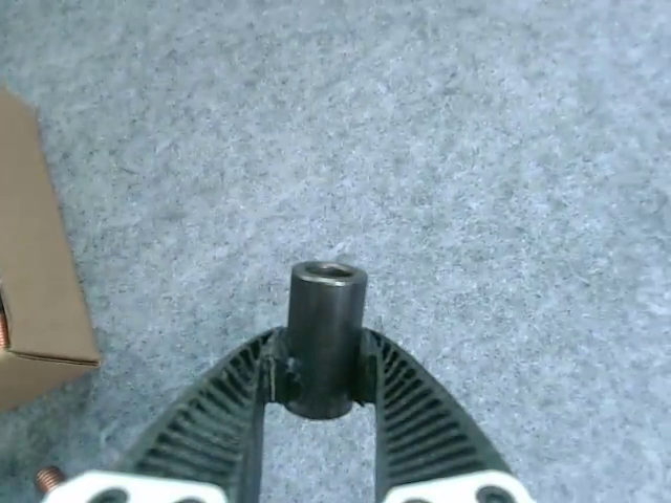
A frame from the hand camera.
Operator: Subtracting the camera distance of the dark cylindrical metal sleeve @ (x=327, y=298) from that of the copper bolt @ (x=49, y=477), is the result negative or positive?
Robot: positive
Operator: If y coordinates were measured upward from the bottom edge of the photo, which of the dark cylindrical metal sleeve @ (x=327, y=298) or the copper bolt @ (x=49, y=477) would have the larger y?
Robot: the dark cylindrical metal sleeve
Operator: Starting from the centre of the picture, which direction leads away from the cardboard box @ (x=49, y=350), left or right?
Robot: right
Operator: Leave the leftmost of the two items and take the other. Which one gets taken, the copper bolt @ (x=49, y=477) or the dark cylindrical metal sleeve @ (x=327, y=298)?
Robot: the dark cylindrical metal sleeve
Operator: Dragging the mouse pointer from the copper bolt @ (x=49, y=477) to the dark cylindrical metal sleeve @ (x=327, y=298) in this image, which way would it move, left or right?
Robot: right
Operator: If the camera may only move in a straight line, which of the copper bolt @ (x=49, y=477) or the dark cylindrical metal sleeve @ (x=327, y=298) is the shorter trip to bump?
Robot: the dark cylindrical metal sleeve
